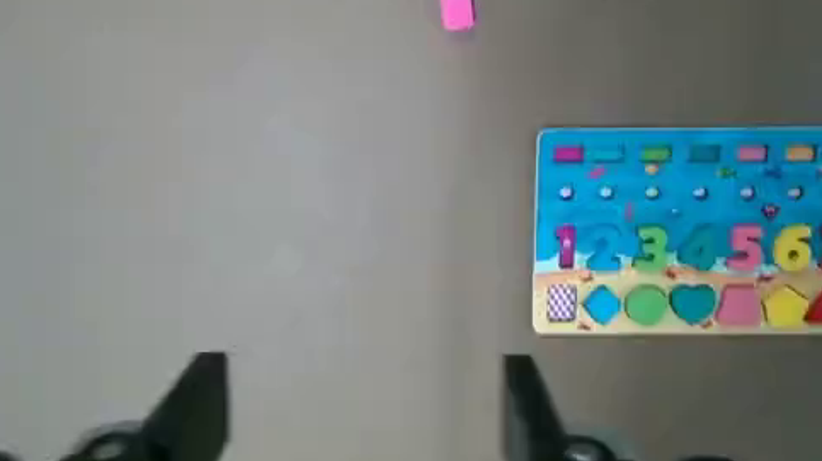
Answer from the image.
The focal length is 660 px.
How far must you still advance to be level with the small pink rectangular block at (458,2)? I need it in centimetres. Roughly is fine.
37 centimetres

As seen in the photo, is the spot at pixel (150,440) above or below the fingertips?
Below

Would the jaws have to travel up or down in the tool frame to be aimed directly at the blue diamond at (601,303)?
Down

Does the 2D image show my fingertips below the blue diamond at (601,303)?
Yes

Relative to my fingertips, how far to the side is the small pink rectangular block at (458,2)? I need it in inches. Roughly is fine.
Right: 2 inches

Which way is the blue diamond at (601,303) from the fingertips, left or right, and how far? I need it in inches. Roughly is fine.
Right: 7 inches

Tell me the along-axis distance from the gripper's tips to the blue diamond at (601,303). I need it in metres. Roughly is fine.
0.39 metres

